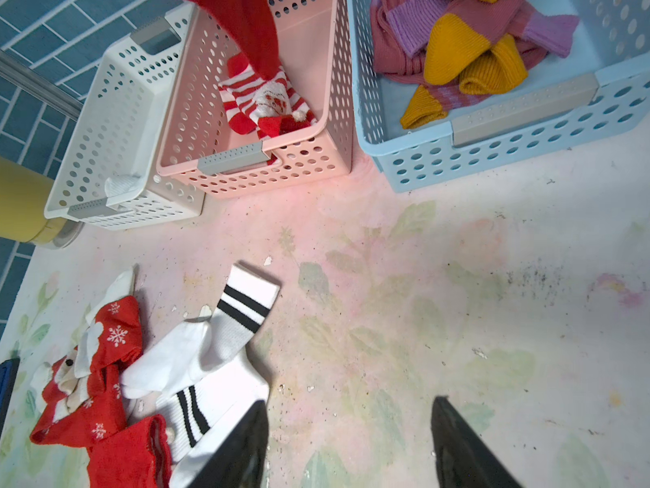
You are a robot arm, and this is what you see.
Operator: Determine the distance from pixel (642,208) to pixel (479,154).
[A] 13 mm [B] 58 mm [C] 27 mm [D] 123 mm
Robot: [D] 123 mm
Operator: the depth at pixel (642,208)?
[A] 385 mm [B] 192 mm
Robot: [B] 192 mm
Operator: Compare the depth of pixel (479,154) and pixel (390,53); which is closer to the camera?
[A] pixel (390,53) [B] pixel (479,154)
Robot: [B] pixel (479,154)
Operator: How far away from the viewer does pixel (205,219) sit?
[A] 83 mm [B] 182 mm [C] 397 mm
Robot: [C] 397 mm
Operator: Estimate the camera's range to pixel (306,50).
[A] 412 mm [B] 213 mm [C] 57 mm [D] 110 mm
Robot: [A] 412 mm
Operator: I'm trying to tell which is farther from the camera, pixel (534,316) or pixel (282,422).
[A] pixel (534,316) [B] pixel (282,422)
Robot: [B] pixel (282,422)
